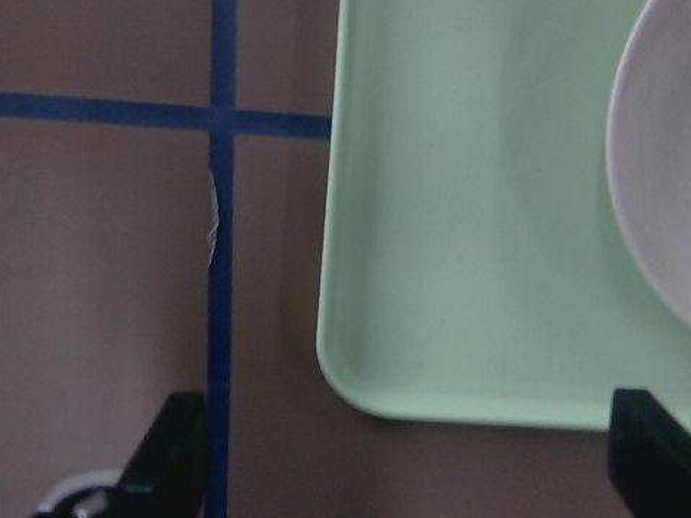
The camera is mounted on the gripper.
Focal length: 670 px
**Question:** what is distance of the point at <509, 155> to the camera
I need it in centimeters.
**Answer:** 26.9 centimeters

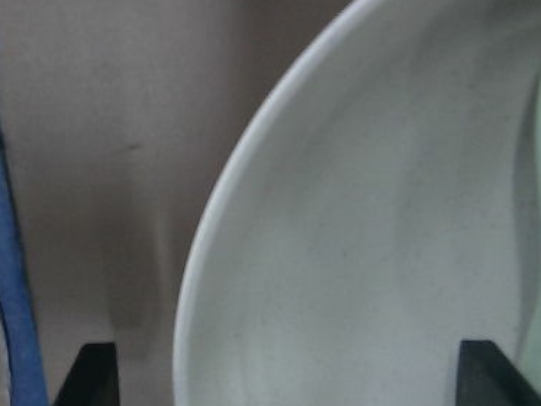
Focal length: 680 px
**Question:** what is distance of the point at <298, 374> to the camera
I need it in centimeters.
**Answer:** 17.1 centimeters

